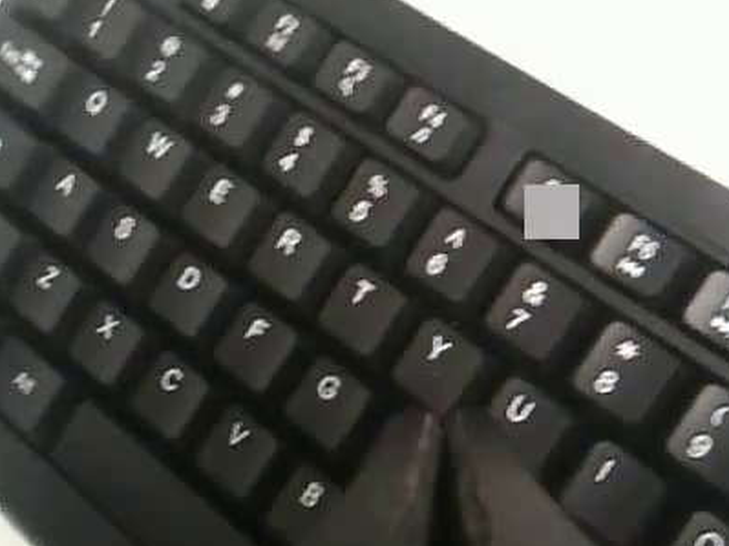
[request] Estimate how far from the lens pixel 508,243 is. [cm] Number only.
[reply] 17.1
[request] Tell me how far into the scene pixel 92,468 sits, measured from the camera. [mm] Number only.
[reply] 197
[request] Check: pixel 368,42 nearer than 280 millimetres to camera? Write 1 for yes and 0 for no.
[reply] 1
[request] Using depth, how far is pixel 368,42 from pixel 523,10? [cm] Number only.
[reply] 3.7
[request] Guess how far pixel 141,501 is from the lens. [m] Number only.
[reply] 0.192
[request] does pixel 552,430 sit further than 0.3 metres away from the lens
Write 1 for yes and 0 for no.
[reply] 0
